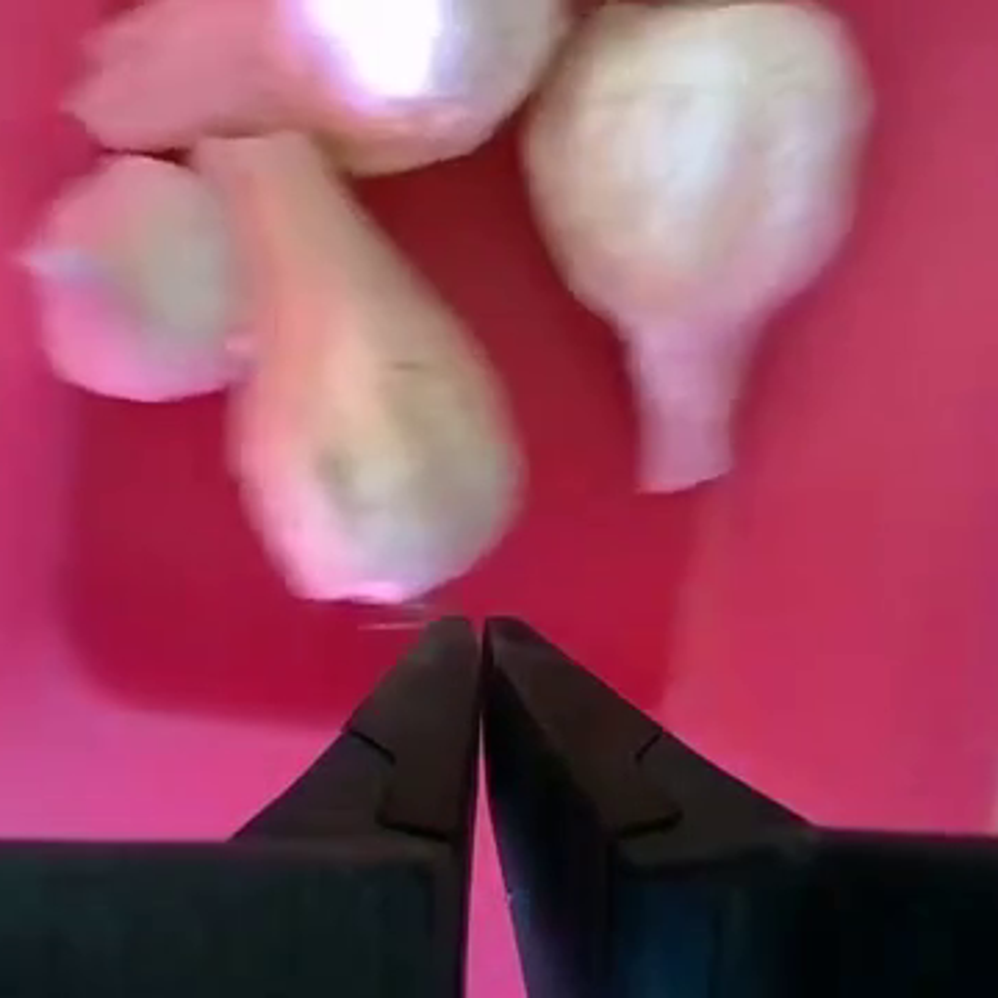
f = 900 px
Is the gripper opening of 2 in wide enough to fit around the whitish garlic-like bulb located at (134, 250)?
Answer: yes
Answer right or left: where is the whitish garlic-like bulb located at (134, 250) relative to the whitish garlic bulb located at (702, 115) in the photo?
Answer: left
